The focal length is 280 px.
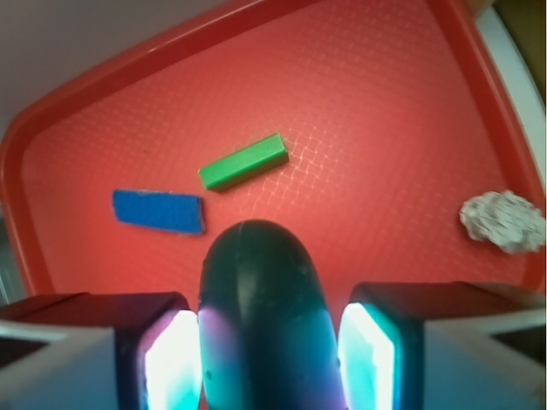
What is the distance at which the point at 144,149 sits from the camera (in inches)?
9.01

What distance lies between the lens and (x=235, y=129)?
8.65 inches

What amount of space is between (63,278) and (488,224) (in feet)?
1.092

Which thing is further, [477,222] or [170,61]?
[170,61]

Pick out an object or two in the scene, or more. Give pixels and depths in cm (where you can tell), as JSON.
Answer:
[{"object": "plastic pickle", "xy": [261, 316]}, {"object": "blue sponge", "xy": [159, 212], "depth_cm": 21.4}, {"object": "orange tray", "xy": [410, 110], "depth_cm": 20.4}, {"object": "green block", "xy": [244, 161], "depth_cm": 19.5}, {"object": "crumpled white wad", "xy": [502, 220], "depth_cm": 16.9}]

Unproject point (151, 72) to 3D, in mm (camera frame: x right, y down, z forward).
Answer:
(-89, -113, 227)

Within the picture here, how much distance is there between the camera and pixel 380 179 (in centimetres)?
20.7

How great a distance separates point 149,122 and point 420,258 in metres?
0.236

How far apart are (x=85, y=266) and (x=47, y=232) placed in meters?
0.049

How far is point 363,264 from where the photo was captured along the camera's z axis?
209 millimetres

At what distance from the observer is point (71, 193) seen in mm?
237

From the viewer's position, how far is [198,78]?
0.731 feet

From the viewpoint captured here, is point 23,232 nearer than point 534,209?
No

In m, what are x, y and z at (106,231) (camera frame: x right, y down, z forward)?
(-0.129, 0.018, 0.233)

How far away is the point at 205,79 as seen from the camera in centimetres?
22.2

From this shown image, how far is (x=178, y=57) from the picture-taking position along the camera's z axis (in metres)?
0.223

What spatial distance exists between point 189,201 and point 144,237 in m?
0.054
